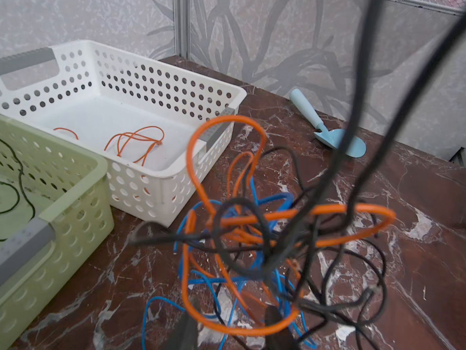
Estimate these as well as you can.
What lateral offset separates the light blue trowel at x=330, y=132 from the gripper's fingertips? 18.8 centimeters to the right.
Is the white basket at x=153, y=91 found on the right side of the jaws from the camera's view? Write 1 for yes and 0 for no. 0
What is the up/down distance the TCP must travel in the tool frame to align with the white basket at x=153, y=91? 4.9 centimeters up.
